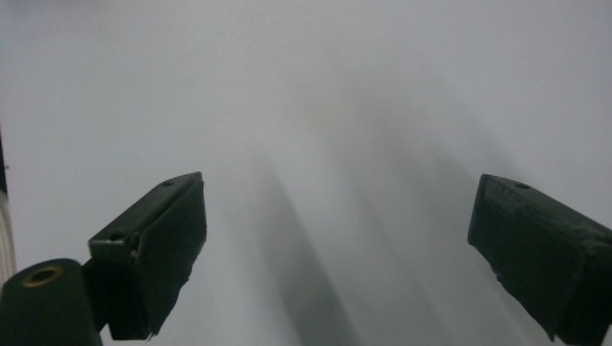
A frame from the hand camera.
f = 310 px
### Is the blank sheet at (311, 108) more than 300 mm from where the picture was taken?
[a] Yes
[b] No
b

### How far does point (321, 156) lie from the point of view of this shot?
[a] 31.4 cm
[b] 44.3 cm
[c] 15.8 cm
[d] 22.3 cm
c

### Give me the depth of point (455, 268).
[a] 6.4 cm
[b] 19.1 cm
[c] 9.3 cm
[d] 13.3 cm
d

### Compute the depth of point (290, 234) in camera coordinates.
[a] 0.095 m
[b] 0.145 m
b

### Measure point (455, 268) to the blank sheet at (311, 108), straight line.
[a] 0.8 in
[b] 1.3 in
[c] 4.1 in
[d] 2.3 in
c

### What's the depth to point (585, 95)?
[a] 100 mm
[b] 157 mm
b

